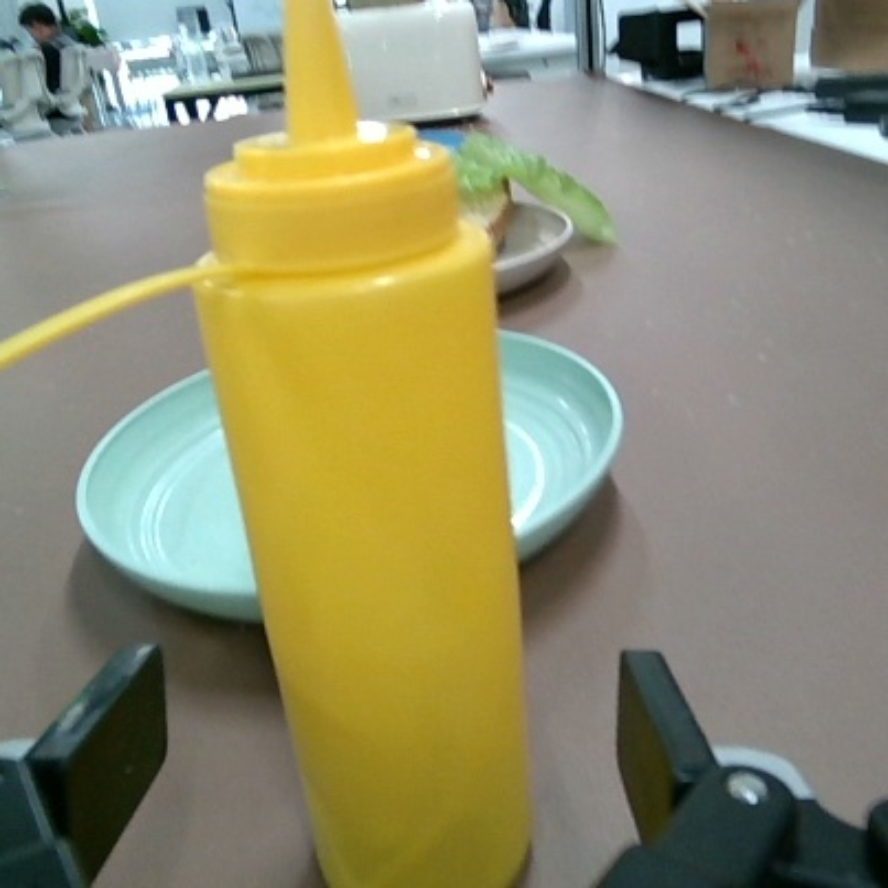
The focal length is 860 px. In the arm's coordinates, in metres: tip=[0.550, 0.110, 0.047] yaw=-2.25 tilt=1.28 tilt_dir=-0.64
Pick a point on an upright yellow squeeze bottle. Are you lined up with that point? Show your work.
Upright yellow squeeze bottle: pixel (362, 494)
Spot straight below the gripper: (398, 673)
Error right in the image ~ 0.004 m
Error up in the image ~ -0.020 m (as if seen from straight overhead; perspective puts the point's pixel above the landing spot)
Image right, in the arm's axes = (cos(yaw), sin(yaw)) = (cos(-2.25), sin(-2.25)) = (-0.628, -0.778)
Image up, in the arm's axes = (-sin(yaw), cos(yaw)) = (0.778, -0.628)
Move = error right * image right + error up * image up = 0.004 * (-0.628, -0.778) + (-0.020) * (0.778, -0.628) = (-0.018, 0.009) m
Goal = tip + move = (0.550, 0.110) + (-0.018, 0.009) = (0.532, 0.119) m
Distance to move = sqrt((-0.018)**2 + 0.009**2) = 0.02012 m
Lined up (within 0.02 m)? 0.02012 >= 0.02, so no
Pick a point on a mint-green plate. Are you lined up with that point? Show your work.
Mint-green plate: pixel (560, 428)
Spot straight below the gripper: (398, 673)
Error right in the image ~ 0.049 m
Error up in the image ~ 0.168 m
Image right, in the arm's axes = (cos(yaw), sin(yaw)) = (cos(-2.25), sin(-2.25)) = (-0.628, -0.778)
Image up, in the arm's axes = (-sin(yaw), cos(yaw)) = (0.778, -0.628)
Move = error right * image right + error up * image up = 0.049 * (-0.628, -0.778) + 0.168 * (0.778, -0.628) = (0.100, -0.144) m
Goal = tip + move = (0.550, 0.110) + (0.100, -0.144) = (0.650, -0.034) m
Distance to move = sqrt(0.100**2 + (-0.144)**2) = 0.175 m
Lined up (within 0.02 m)? 0.175 >= 0.02, so no
